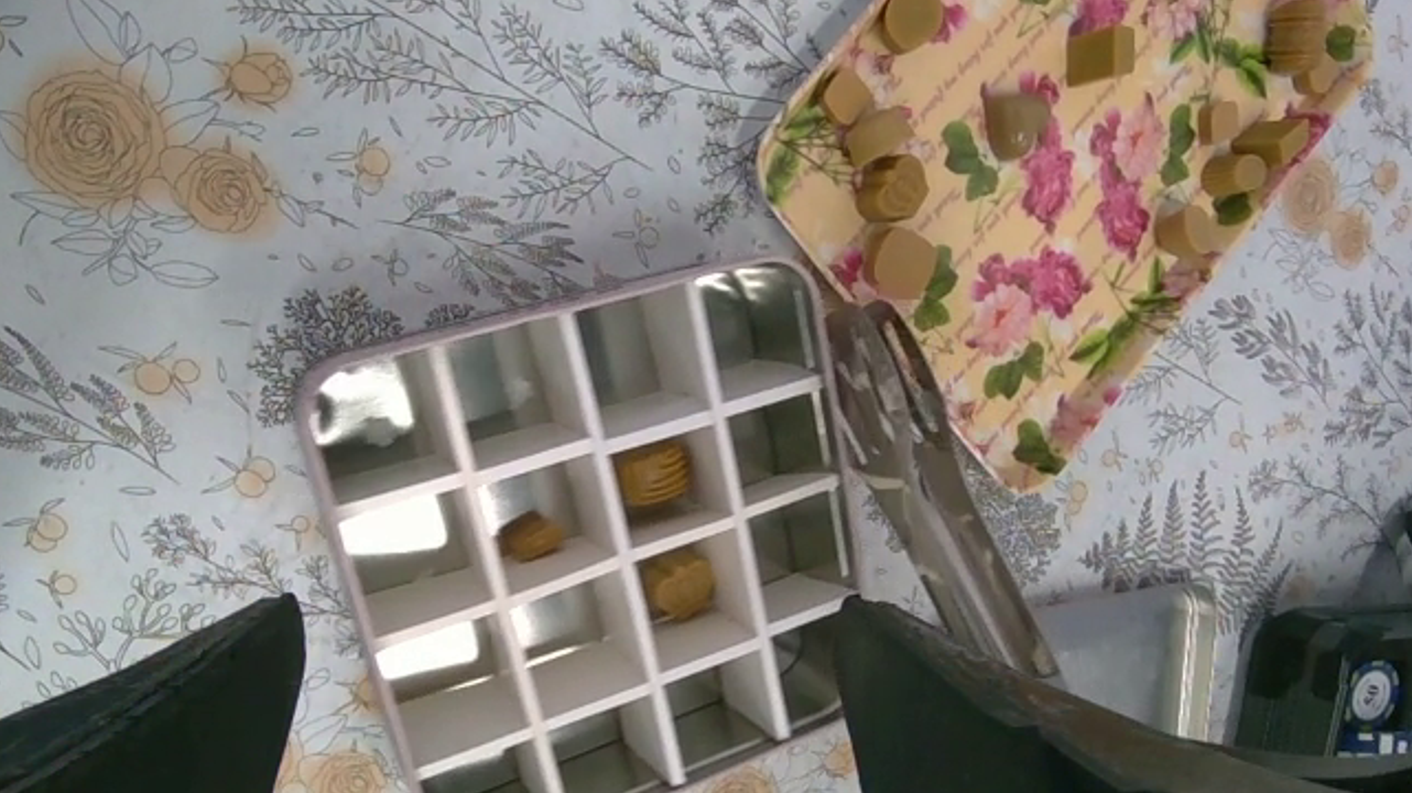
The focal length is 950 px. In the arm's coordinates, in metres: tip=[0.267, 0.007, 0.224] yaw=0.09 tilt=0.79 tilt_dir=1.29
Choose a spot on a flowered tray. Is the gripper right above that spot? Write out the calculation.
Flowered tray: at (1043, 316)
Where the gripper would land: (390, 480)
Offset right in the image ≈ 0.302 m
Offset up in the image ≈ 0.063 m
Image right, in the arm's axes = (cos(yaw), sin(yaw)) = (cos(0.09), sin(0.09)) = (0.996, 0.090)
Image up, in the arm's axes = (-sin(yaw), cos(yaw)) = (-0.090, 0.996)
Move = offset right * image right + offset up * image up = 0.302 * (0.996, 0.090) + 0.063 * (-0.090, 0.996) = (0.295, 0.090) m
New position = tip + move = (0.267, 0.007) + (0.295, 0.090) = (0.562, 0.097) m
Distance to move = sqrt(0.295^2 + 0.090^2) = 0.308 m
Lined up (within 0.02 m)? 0.308 >= 0.02, so no
